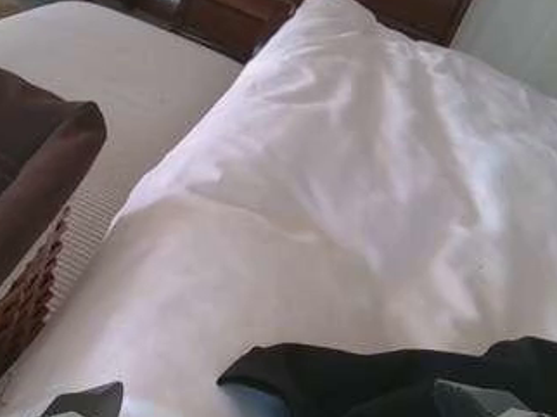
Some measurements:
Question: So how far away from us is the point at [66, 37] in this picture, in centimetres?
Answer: 118.9 centimetres.

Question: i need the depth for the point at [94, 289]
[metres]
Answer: 0.306 metres.

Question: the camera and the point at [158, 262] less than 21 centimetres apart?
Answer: No.

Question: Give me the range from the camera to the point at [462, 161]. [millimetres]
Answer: 753 millimetres.

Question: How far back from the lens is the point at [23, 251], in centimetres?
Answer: 28.4 centimetres.

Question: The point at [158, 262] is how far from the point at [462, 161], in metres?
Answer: 0.513 metres.

